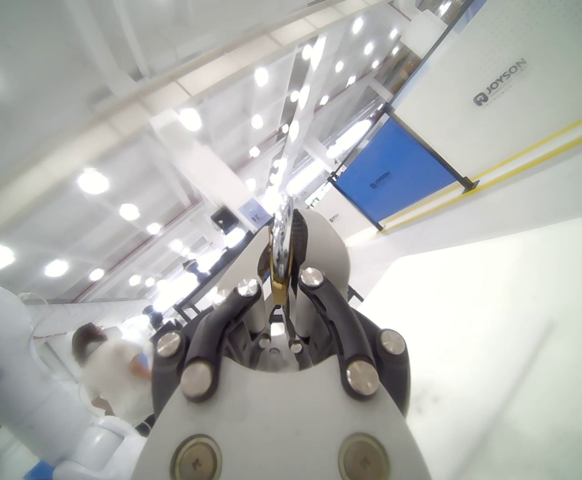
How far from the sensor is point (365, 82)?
16.156 ft

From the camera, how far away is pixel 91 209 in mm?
2682

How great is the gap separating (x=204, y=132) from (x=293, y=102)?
194.0 centimetres

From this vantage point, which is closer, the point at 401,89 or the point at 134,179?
the point at 401,89

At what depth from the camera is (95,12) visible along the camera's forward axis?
4.794 feet

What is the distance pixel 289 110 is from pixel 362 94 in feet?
7.10

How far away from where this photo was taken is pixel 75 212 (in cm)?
252.0

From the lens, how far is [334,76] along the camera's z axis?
4031mm

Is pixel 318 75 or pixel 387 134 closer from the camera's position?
pixel 387 134

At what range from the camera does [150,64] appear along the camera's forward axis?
6.790 ft

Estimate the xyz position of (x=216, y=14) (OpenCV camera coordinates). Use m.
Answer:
(-0.753, -2.243, 2.131)

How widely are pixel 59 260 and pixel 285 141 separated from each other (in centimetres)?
442.8

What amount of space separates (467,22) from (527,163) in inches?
42.74

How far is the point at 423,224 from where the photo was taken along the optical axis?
2332 mm

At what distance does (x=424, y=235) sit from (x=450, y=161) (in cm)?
74.9

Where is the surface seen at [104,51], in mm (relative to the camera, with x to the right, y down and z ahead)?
(-1562, -1515, 1681)

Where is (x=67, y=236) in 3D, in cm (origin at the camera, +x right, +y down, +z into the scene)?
(-287.7, 8.1, 267.3)

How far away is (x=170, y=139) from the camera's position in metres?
2.21

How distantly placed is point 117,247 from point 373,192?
4.20 meters

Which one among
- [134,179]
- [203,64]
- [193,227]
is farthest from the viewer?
[193,227]

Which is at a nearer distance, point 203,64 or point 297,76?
point 203,64

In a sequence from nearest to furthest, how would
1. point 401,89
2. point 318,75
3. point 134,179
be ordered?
1. point 401,89
2. point 134,179
3. point 318,75

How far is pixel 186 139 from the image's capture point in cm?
234.8
